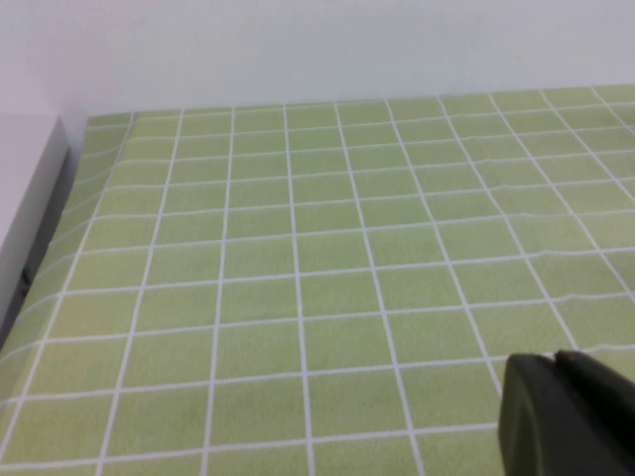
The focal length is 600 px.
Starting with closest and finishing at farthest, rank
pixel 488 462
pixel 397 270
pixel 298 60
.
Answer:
pixel 488 462
pixel 397 270
pixel 298 60

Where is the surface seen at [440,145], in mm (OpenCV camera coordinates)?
(119, -94, 562)

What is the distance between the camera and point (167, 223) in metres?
0.48

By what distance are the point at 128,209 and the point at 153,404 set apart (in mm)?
203

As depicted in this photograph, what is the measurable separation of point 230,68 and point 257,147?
84mm

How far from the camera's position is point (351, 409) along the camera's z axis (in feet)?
1.09

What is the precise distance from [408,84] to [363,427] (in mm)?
396

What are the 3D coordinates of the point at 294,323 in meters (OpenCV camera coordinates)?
(-0.012, 0.050, 0.385)

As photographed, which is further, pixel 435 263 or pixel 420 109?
pixel 420 109

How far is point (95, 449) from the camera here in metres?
0.32

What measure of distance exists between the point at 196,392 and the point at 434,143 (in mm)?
337

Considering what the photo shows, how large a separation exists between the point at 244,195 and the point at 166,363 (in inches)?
7.24

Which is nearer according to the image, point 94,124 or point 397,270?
point 397,270

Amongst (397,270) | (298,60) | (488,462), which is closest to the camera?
(488,462)

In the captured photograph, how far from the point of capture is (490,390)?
1.114 feet

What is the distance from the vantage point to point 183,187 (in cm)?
51.6

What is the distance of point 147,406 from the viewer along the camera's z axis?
0.34m

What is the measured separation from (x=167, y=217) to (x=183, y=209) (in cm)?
1.5

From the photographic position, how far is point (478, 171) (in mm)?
524

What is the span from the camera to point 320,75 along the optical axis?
1.941 ft

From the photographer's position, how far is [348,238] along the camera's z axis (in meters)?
0.45

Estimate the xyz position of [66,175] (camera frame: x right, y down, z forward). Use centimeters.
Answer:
(-25.1, -7.2, 61.8)

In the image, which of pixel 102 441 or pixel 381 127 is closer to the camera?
pixel 102 441
